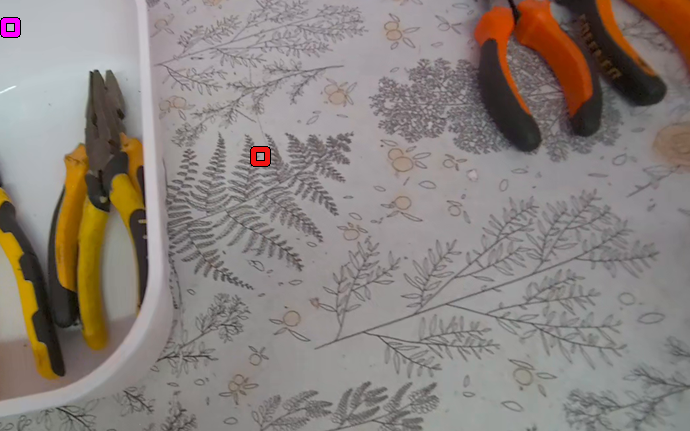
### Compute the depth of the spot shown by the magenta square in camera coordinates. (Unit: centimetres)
25 cm.

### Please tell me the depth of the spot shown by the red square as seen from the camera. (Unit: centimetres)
27 cm.

